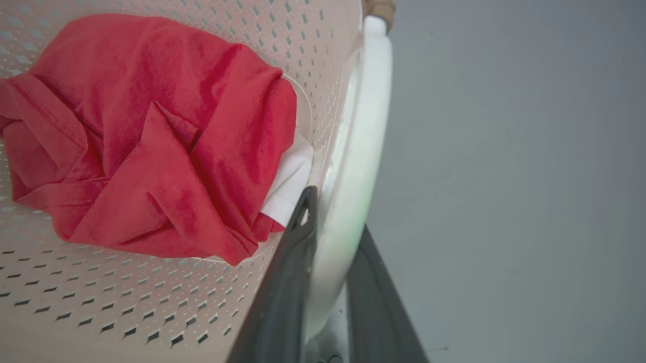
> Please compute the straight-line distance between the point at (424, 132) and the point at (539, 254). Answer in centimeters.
28.9 centimeters
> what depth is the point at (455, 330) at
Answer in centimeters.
40.8 centimeters
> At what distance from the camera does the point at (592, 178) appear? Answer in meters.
0.440 meters
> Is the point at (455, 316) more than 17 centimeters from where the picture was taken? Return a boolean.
true
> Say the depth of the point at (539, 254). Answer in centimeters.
42.3 centimeters
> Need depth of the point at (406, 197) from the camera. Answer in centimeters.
42.9 centimeters
